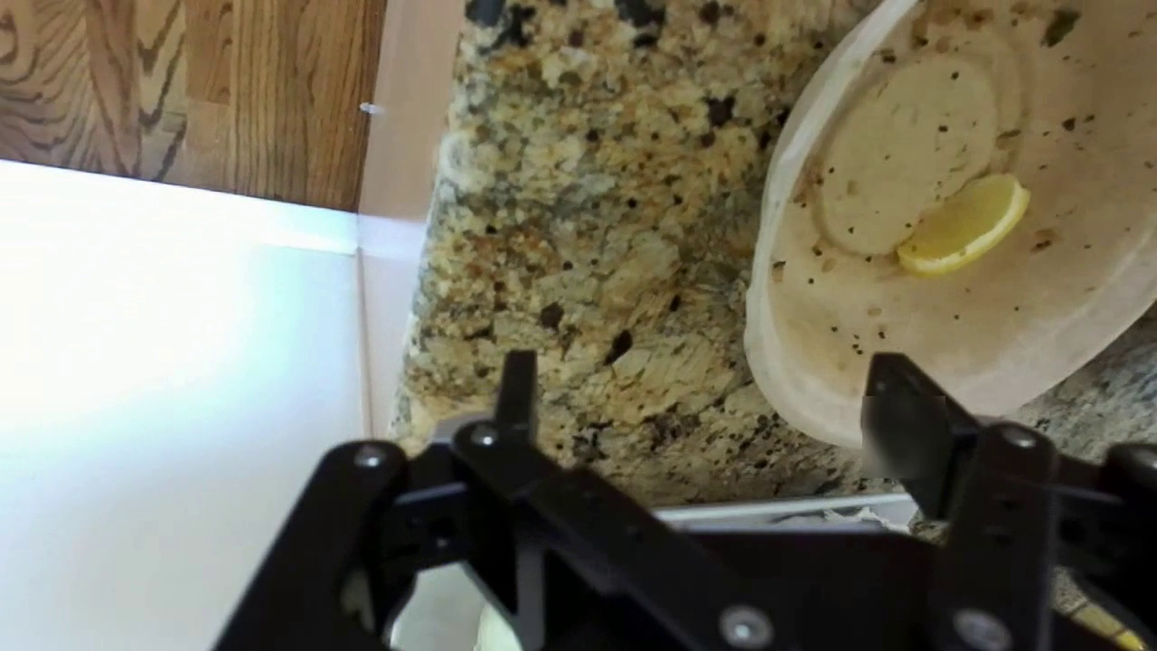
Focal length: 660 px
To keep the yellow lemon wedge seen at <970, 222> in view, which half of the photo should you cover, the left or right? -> left
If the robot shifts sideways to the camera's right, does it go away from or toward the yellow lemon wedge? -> toward
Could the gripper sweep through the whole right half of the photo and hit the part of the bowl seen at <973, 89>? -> yes
